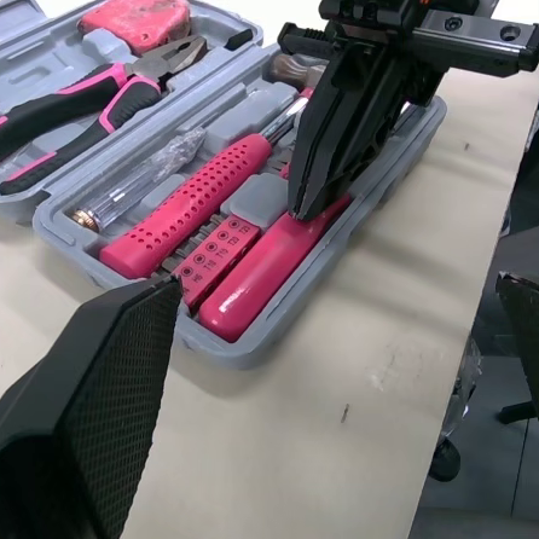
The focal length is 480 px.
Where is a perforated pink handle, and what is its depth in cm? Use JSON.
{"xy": [134, 254], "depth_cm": 19.0}
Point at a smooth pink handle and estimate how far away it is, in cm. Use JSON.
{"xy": [231, 308], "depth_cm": 17.5}
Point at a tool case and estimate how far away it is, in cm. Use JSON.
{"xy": [226, 94], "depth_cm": 25.6}
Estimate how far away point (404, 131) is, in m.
0.247
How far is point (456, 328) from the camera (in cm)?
18.9
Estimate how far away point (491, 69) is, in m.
0.157
